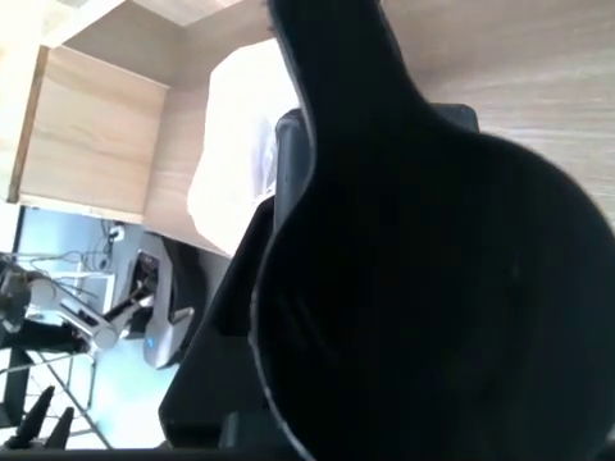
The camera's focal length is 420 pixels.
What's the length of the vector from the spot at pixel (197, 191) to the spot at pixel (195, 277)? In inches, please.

I'd say 55.0 in.

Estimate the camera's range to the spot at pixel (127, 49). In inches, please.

About 34.7 in.

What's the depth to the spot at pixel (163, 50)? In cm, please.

Depth: 92.7 cm.

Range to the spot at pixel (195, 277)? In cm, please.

Somewhere near 197.4 cm.

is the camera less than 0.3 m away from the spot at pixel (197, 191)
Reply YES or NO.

NO

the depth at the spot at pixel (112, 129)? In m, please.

0.909 m from the camera.

